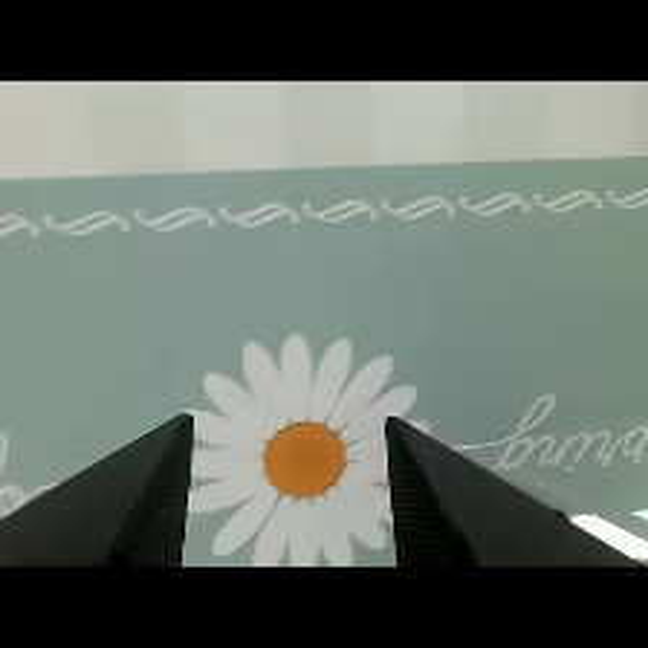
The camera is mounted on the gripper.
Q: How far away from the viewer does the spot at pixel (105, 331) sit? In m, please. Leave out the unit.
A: 0.293
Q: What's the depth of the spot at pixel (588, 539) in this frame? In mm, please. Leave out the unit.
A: 76
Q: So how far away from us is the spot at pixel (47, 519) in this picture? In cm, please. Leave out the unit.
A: 7.8
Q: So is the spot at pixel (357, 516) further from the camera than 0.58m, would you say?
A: no
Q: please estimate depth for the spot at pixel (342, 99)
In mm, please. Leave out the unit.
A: 288
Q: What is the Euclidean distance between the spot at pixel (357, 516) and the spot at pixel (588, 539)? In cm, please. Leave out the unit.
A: 26.3
